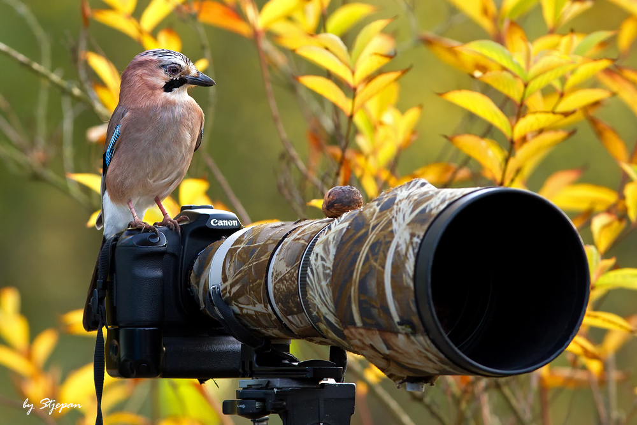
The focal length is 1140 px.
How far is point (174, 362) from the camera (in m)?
1.04
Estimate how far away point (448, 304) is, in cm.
87.9
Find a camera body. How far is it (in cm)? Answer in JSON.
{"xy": [166, 304], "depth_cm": 105.5}
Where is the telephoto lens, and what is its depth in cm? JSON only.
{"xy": [413, 281], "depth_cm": 78.1}
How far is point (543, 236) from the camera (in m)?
0.84
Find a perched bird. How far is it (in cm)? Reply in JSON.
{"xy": [148, 144], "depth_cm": 118.5}
